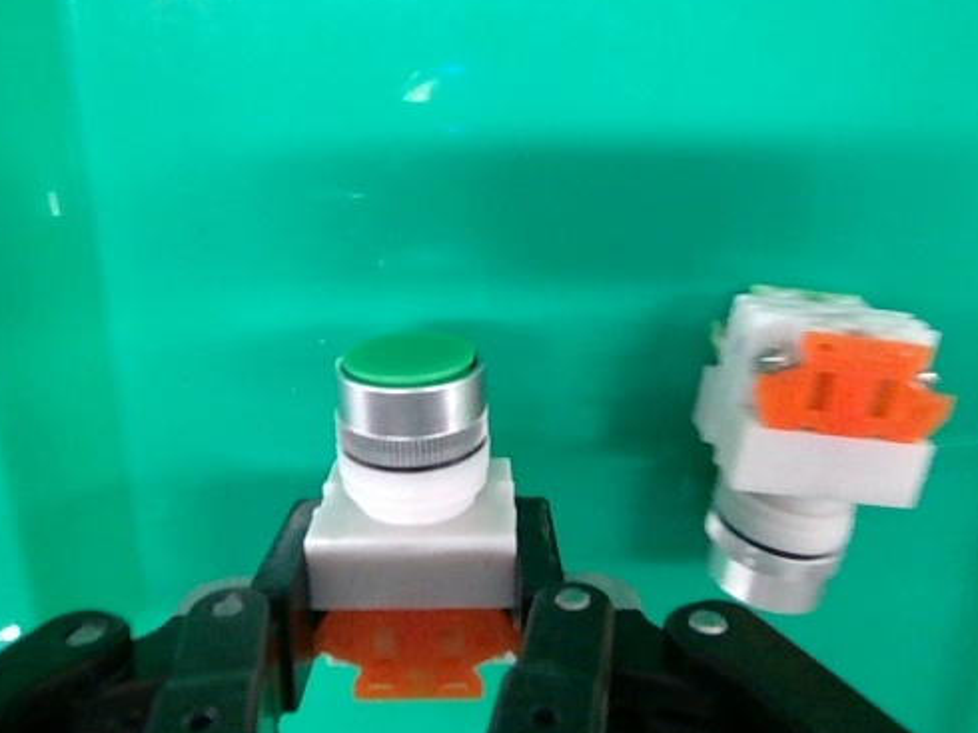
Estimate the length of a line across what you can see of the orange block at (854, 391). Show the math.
Physical span ≈ 1.9 cm
Opposite edges: (850, 434), (861, 337)
Span in the image = sqrt((861 - 850)^2 + (434 - 337)^2) = 98 px
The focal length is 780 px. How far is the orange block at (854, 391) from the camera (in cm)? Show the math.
Depth = focal length * physical span / span in the image = 780 * 1.9 / 98 = 15.1 cm
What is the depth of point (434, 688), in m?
0.138
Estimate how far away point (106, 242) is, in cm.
16.5
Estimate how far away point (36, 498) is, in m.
0.159
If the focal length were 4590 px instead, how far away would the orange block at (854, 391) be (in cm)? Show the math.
Depth = focal length * physical span / span in the image = 4590 * 1.9 / 98 = 89.0 cm
